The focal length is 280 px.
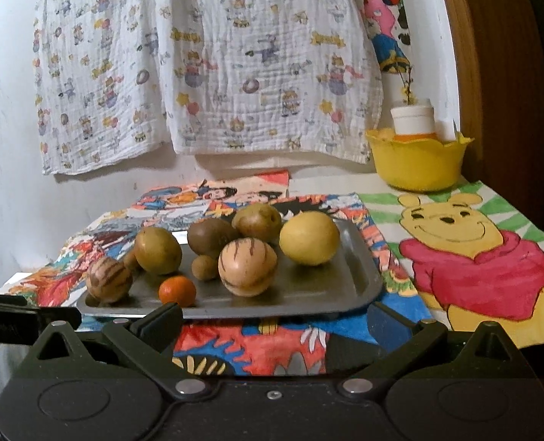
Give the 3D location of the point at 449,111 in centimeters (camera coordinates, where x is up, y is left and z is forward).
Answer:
(25.4, -40.3, 52.5)

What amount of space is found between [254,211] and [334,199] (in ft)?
0.646

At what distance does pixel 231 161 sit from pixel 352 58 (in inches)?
13.72

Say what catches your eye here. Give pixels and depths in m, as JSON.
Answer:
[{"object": "yellow bowl", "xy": [417, 162], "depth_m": 0.420}, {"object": "yellow round fruit", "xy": [309, 237], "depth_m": 0.269}, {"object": "grey metal tray", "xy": [355, 278], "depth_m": 0.251}]

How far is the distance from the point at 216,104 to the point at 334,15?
0.321 meters

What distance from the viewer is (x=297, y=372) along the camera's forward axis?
0.539 ft

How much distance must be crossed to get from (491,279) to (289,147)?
1.559 feet

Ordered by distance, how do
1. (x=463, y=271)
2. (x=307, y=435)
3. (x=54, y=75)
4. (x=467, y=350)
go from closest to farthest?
1. (x=307, y=435)
2. (x=467, y=350)
3. (x=463, y=271)
4. (x=54, y=75)

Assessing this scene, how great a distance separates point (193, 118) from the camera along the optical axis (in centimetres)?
56.6

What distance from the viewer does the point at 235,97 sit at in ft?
1.880

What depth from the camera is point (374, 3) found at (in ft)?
1.531

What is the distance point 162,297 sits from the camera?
23.5 cm

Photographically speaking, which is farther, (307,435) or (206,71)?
(206,71)

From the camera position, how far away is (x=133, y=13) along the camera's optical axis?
1.670ft

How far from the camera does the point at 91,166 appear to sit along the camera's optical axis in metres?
0.685

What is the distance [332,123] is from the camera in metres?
0.565

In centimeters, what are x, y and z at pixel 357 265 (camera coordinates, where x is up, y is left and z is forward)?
(-4.2, -8.2, 26.2)

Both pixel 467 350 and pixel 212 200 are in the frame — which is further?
pixel 212 200
